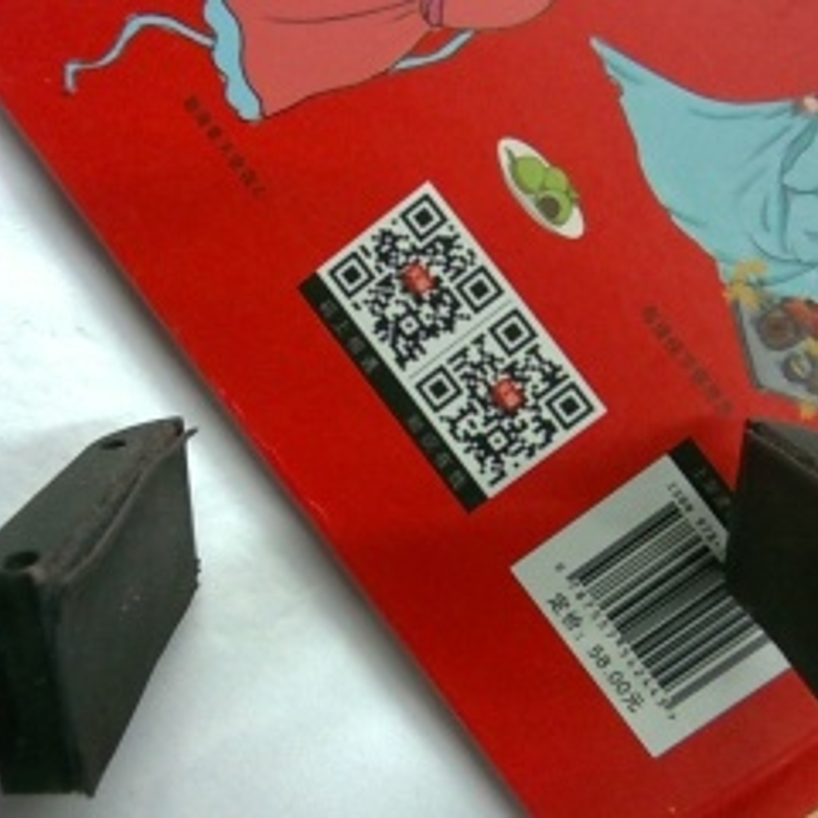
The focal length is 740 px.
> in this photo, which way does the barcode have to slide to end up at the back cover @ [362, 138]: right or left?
Left
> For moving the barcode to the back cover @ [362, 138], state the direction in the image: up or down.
Up
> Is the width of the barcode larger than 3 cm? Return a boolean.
False
